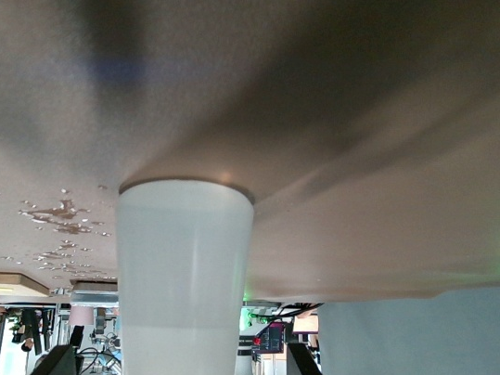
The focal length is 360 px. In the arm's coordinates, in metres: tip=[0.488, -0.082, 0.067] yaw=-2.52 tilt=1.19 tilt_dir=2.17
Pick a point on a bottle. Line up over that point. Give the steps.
Bottle: at (185, 299)
Spot straight below the gripper: (188, 196)
Error right in the picture ≈ 0.002 m
Error up in the picture ≈ 0.018 m (as if seen from straight overhead; perspective puts the point's pixel below the landing spot)
Picture right, in the arm's axes = (cos(yaw), sin(yaw)) = (cos(-2.52), sin(-2.52)) = (-0.813, -0.582)
Picture up, in the arm's axes = (-sin(yaw), cos(yaw)) = (0.582, -0.813)
Move = error right × picture right + error up × picture up = 0.002 × (-0.813, -0.582) + 0.018 × (0.582, -0.813) = (0.009, -0.016) m
Goal = tip + move = (0.488, -0.082) + (0.009, -0.016) = (0.497, -0.098) m
Length of the move = √(0.009² + (-0.016)²) = 0.018 m
Already lined up (within 0.02 m)? 0.018 < 0.02, so yes
